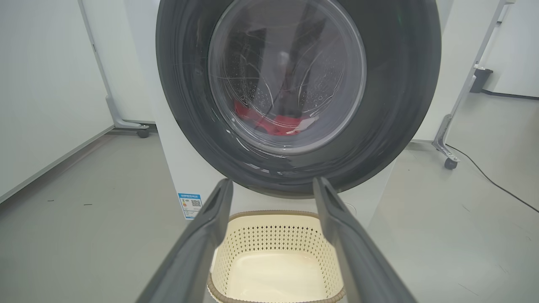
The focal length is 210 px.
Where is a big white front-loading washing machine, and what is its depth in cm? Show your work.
Pixel: (291, 81)
Edge pixels: (154, 113), (425, 113)
Size in the image = 425 - 154 = 271 px
Real size ≈ 50.6 cm
Depth = focal length * real size / size in the image = 210 * 50.6 / 271 = 39.2 cm
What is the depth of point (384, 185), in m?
0.514
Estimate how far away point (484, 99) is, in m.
2.004
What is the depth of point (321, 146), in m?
0.427
